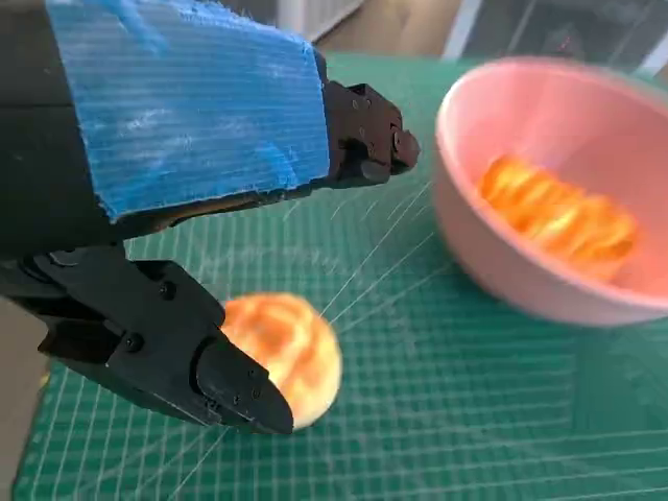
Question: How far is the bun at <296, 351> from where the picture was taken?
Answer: 20.8 cm.

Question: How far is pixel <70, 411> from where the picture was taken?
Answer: 21.9 cm.

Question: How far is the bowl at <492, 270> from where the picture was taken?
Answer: 23.0 cm.

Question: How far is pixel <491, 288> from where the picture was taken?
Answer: 24.7 cm.

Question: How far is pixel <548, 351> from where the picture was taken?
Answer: 26.9 cm.

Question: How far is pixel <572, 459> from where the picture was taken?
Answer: 23.2 cm.

